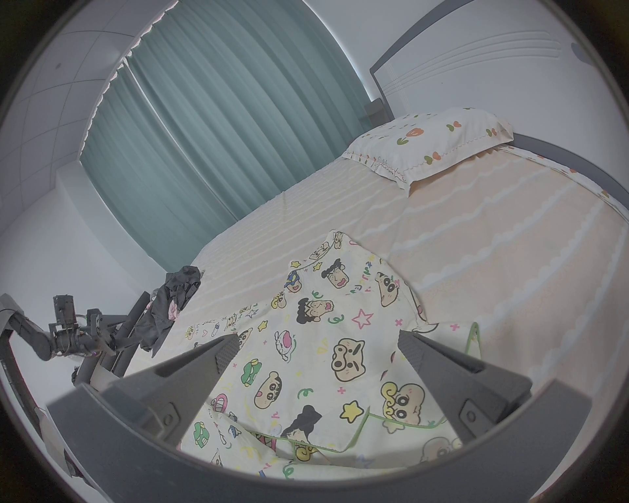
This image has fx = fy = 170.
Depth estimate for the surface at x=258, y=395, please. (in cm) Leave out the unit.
18.7

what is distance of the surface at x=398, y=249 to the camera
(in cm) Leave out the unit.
25.2

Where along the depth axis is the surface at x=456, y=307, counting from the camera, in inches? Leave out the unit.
5.8

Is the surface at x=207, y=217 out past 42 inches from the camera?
Yes

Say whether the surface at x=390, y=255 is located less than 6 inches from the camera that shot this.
No

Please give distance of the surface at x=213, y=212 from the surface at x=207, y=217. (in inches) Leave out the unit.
4.4

